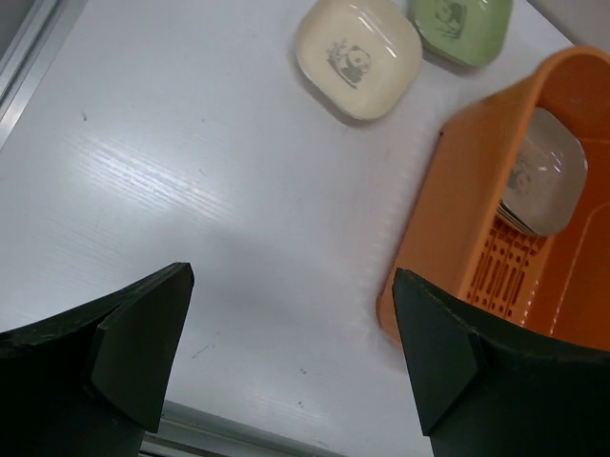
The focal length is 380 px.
1. need distance the cream plate seen at (357, 57) to the surface at (295, 132)
Measure in centimeters. A rough figure will do. Digits only.
13
2. Give the depth of the cream plate seen at (357, 57) relative to the camera. Measure in centimeters. A rough figure will do. Digits only.
46
3. depth check: the surface at (71, 101) beyond the surface at (415, 75)?
no
4. How far does the camera sit from the surface at (376, 363) (centimeters)? A rough figure will do. Digits only.
49
5. Depth to the surface at (599, 363), please. Measure in centimeters. A rough figure will do. Digits only.
4
6. How far is the surface at (220, 258) from me, looking through this camera (centimeters)? A rough figure will do. Digits only.
42
7. what depth is the bin seen at (572, 95) at
Measure in centimeters. A rough figure will do. Digits only.
43
8. What distance is the surface at (295, 132) from the camera at (centimeters)? A rough figure will do. Digits only.
44
